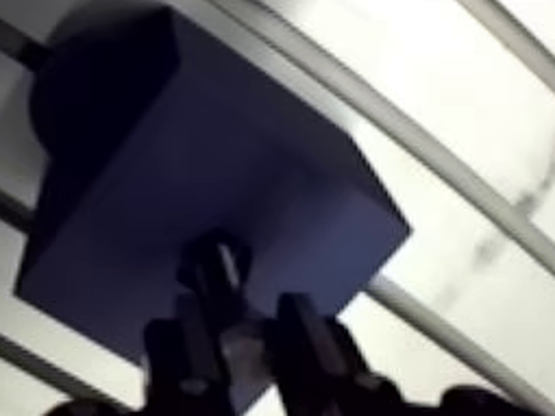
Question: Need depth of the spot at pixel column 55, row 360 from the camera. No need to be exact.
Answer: Roughly 30 centimeters.

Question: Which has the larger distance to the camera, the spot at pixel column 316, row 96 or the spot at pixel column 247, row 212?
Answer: The spot at pixel column 316, row 96.

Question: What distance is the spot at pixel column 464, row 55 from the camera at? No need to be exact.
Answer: Roughly 27 centimeters.

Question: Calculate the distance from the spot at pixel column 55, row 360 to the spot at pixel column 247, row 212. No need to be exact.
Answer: Roughly 13 centimeters.

